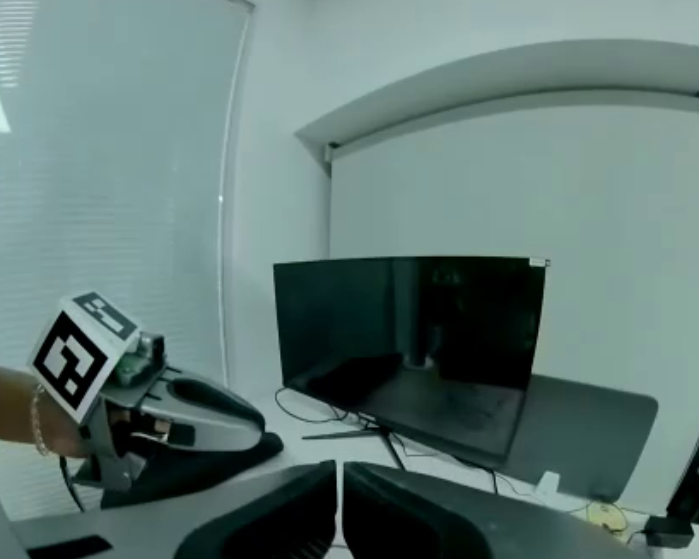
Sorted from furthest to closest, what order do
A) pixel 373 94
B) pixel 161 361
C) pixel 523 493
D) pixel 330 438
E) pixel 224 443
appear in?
pixel 373 94, pixel 330 438, pixel 523 493, pixel 161 361, pixel 224 443

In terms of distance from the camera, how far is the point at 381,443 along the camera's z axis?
1.933ft

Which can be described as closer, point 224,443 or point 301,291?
point 224,443

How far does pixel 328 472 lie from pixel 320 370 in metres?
0.576

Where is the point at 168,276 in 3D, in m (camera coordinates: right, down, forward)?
(-0.555, -0.030, 0.706)

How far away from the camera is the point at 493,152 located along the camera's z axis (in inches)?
27.73

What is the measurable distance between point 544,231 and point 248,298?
36.94 inches

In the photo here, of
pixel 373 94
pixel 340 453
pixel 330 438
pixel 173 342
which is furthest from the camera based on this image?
pixel 373 94

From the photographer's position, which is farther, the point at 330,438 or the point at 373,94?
the point at 373,94

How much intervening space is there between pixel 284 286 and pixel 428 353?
1.372 ft

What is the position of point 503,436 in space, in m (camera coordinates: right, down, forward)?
(0.286, 0.272, 0.376)

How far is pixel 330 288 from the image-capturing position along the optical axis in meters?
0.598

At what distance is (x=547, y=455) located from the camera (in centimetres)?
37.9

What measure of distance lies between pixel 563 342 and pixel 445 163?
2.050 feet

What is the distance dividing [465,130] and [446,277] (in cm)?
59.7

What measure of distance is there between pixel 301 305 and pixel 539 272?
1.710 feet

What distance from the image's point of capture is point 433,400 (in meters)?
0.460

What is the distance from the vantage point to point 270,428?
0.647 m

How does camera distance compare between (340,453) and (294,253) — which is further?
(294,253)

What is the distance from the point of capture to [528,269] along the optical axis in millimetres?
363

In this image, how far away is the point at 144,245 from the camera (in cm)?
65.7

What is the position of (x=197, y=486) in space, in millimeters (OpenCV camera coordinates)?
(-305, 397, 360)

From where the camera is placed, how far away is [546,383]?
40.3 centimetres
